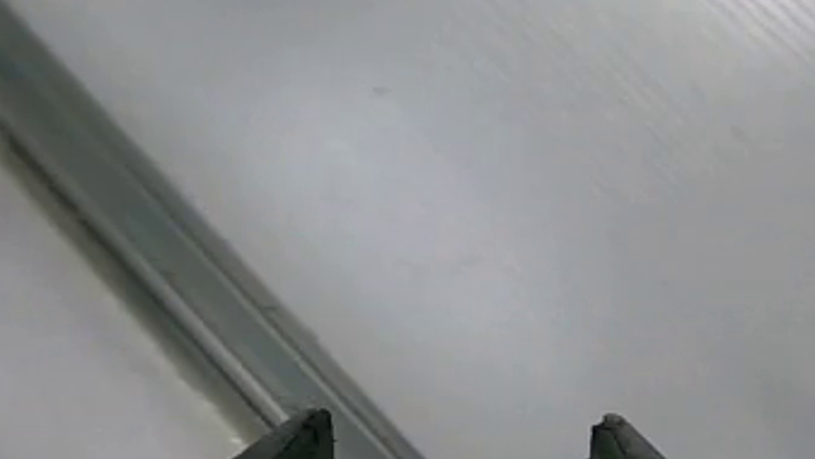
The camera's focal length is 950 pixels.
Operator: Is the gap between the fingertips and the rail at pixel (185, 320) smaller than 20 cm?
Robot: no
